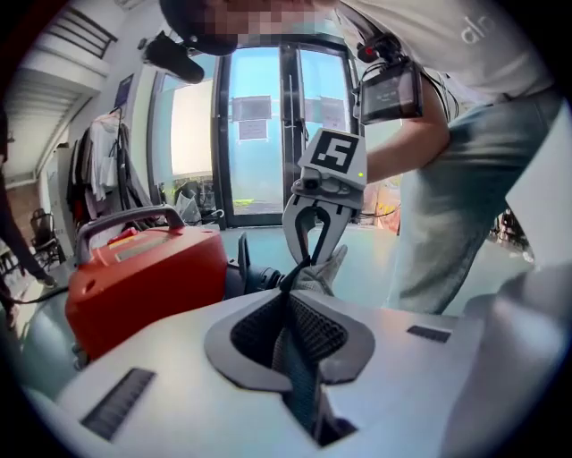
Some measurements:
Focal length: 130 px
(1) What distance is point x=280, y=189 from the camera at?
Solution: 1.49 m.
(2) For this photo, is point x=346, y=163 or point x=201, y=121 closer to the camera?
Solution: Point x=346, y=163.
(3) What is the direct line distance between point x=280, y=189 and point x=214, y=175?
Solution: 0.76 m.
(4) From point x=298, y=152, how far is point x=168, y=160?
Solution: 1.57 m.
